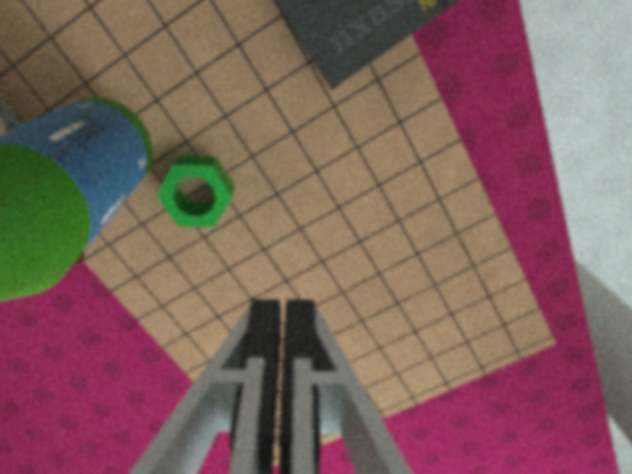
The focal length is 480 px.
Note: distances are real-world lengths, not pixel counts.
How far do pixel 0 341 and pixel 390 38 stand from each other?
0.336 metres

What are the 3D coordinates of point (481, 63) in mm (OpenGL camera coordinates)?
(92, 98, -279)

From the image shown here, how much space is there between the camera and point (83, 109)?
0.240 m

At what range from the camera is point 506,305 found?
1.145 feet

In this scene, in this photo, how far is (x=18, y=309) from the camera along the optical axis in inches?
13.00

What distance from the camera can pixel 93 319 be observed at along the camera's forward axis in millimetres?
337

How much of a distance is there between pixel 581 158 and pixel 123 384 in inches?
41.62

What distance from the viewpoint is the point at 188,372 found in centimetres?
36.0

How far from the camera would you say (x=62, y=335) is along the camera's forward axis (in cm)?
34.2

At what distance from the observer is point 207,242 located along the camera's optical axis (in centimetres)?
31.4

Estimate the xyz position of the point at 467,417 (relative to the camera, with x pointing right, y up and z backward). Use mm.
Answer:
(121, -146, -397)

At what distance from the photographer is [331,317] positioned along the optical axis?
345 mm
